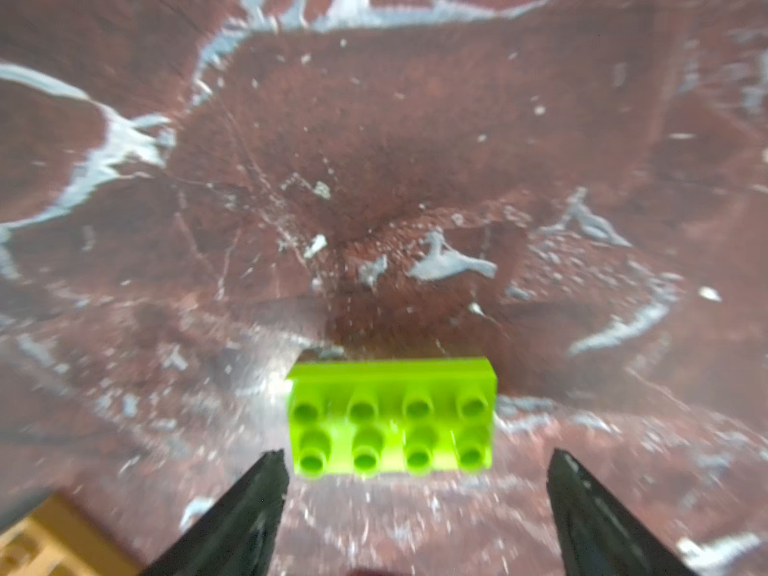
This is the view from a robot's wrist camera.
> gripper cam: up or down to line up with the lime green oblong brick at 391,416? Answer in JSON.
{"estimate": "up"}
